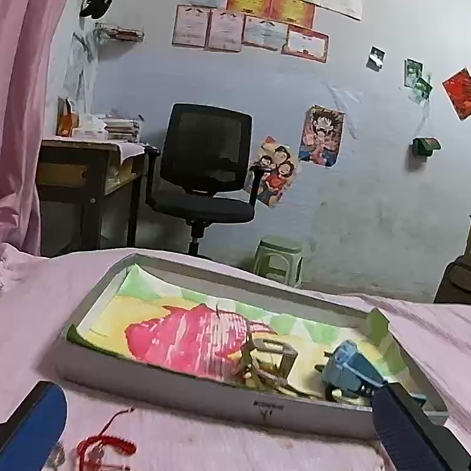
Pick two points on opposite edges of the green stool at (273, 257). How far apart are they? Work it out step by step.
Real size ≈ 27.1 cm
Edge pixels: (255, 253), (302, 265)
Apparent size = sqrt((302 - 255)^2 + (265 - 253)^2) = 49 px
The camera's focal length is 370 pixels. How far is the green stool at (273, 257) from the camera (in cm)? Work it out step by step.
Depth = focal length * real size / apparent size = 370 * 27.1 / 49 = 204.6 cm
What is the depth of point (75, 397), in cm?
24.7
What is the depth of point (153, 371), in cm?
25.6
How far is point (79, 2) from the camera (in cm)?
126.4
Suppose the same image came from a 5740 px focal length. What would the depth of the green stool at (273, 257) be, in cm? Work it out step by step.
Depth = focal length * real size / apparent size = 5740 * 27.1 / 49 = 3174.6 cm
